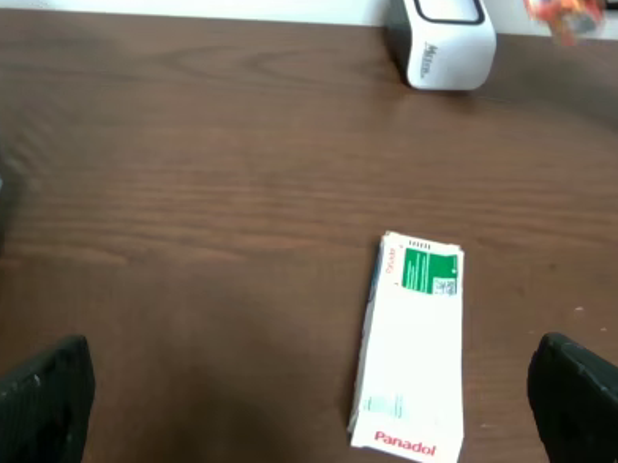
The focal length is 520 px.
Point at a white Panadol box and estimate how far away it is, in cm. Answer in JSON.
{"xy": [408, 399], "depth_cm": 25.5}
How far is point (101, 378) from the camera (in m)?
0.265
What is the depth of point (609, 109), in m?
0.538
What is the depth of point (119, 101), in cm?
44.2
